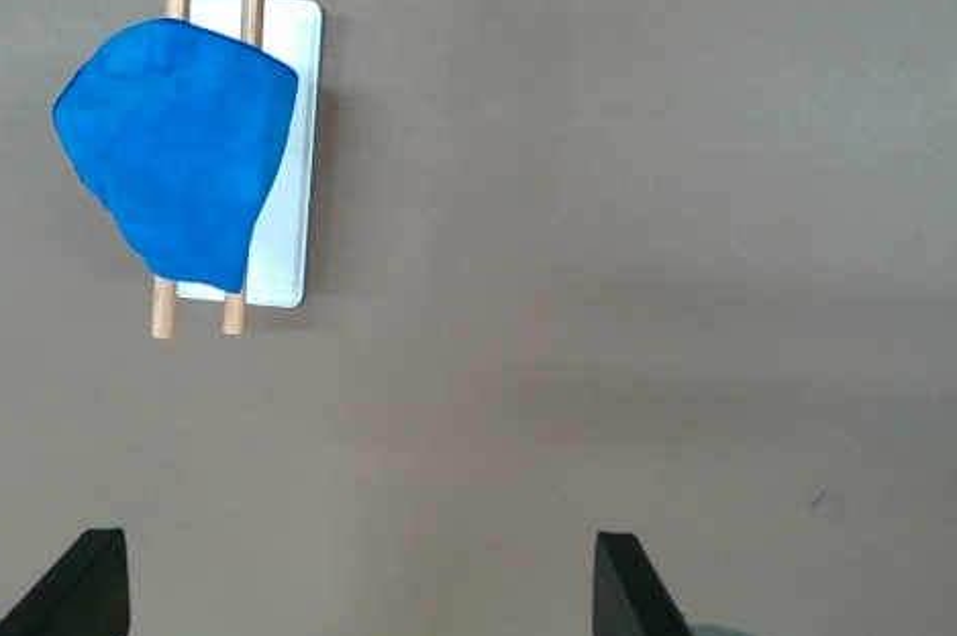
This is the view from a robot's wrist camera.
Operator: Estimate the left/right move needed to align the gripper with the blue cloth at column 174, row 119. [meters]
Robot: Left 0.135 m
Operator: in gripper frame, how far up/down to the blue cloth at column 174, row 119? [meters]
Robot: Up 0.133 m
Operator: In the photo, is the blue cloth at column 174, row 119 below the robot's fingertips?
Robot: No
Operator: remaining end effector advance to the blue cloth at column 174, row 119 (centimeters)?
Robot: 33.2 cm
